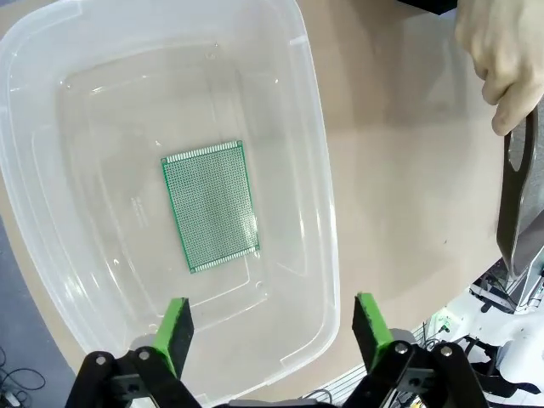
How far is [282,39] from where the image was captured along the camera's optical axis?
0.197 m

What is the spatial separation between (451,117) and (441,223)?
19.0cm

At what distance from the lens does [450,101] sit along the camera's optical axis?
1.426ft

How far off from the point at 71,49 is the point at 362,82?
0.314 metres

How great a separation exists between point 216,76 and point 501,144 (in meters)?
0.659

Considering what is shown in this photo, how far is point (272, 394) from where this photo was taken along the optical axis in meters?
0.415

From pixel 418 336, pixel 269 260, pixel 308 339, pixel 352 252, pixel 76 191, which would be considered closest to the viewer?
pixel 76 191

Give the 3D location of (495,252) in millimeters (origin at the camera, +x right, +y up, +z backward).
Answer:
(630, -127, -698)

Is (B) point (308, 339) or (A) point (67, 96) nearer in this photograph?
(A) point (67, 96)

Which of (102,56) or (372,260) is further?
(372,260)

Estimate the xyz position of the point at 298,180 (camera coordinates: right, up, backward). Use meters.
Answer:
(0.021, 0.022, -0.248)

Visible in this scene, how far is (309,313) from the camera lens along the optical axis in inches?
11.72

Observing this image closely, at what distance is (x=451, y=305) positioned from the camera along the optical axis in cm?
83.1

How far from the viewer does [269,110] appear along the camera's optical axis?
0.294 metres

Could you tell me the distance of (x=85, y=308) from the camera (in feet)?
0.829

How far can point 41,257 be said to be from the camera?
0.148 meters

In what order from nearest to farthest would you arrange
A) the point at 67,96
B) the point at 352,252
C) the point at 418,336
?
the point at 67,96
the point at 352,252
the point at 418,336

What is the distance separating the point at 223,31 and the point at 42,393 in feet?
5.709

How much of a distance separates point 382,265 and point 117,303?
1.202ft

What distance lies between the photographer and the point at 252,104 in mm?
287

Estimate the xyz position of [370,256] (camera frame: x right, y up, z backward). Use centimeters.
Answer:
(14.0, -7.0, -42.1)

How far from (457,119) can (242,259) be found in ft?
1.418
